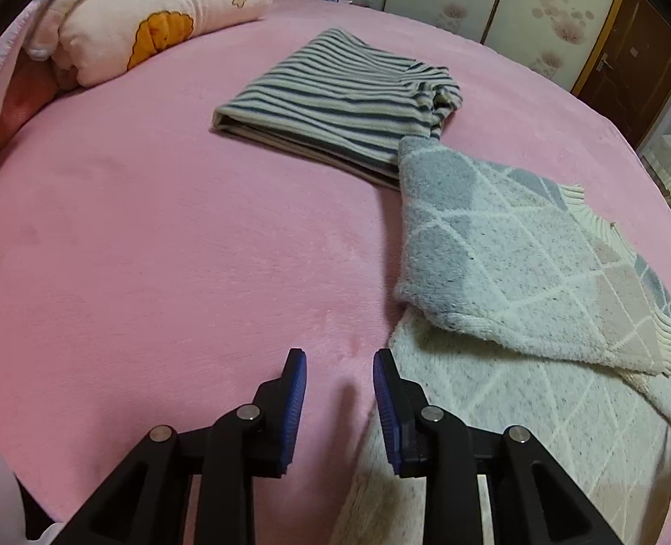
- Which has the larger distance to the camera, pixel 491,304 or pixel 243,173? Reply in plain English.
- It would be pixel 243,173.
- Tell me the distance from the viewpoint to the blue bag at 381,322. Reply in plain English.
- No blue bag in view, so I can't say.
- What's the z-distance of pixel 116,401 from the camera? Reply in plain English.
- I'd say 115 mm.
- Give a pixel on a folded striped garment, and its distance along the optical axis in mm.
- 337,101, 252 mm
